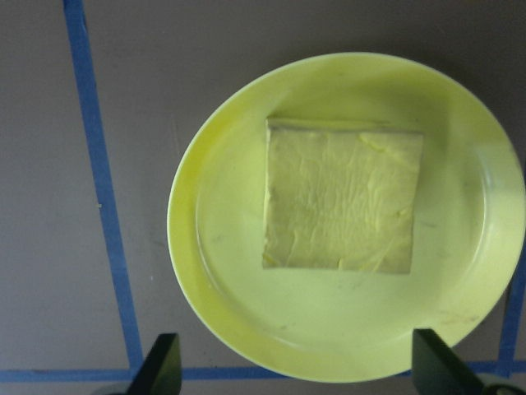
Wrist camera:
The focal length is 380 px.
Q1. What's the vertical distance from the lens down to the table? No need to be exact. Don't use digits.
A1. Twenty-one centimetres

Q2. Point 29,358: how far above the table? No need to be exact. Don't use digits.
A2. Zero centimetres

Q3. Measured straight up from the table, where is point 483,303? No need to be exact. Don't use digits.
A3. Two centimetres

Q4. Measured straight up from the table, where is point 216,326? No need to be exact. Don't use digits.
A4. Two centimetres

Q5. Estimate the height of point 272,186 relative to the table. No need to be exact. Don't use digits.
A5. Two centimetres

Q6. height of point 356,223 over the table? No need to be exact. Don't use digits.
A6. Two centimetres

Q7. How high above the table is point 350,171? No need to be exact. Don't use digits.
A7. Two centimetres

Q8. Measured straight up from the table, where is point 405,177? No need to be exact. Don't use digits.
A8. Two centimetres

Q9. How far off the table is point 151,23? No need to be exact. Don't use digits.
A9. Zero centimetres

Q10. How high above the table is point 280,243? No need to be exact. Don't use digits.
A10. Two centimetres

